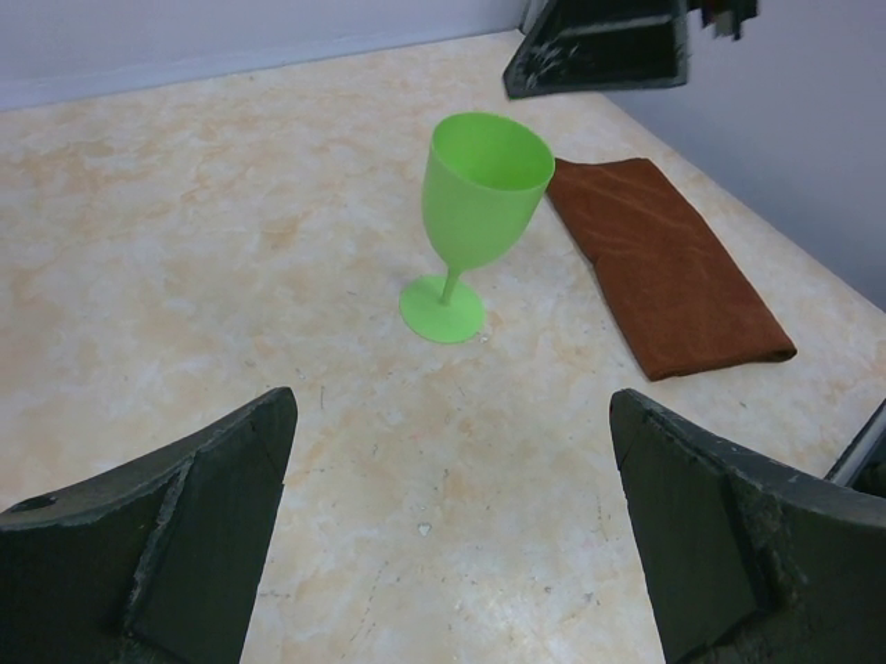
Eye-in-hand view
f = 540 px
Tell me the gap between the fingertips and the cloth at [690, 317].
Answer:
43.6 centimeters
